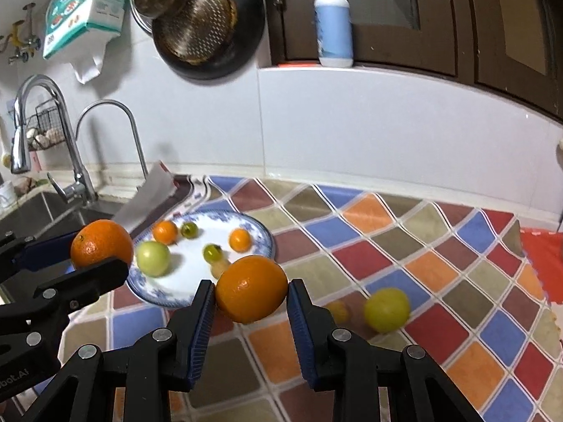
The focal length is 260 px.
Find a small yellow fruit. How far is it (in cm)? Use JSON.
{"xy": [339, 310], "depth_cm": 24.3}
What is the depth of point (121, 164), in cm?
63.8
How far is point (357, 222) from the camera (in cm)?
40.8
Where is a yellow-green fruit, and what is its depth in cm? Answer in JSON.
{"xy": [387, 310], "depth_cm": 21.3}
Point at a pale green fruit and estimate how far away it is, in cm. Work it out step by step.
Pixel: (153, 258)
Endpoints: (151, 240), (156, 278)
Size in pixels = sqrt((156 - 151)^2 + (278 - 240)^2) = 38 px
Physical size ≈ 5.0 cm
Depth = focal length * physical size / size in pixels = 260 * 5.0 / 38 = 34.2 cm
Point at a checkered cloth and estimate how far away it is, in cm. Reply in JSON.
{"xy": [414, 256], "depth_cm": 32.2}
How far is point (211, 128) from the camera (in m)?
0.487
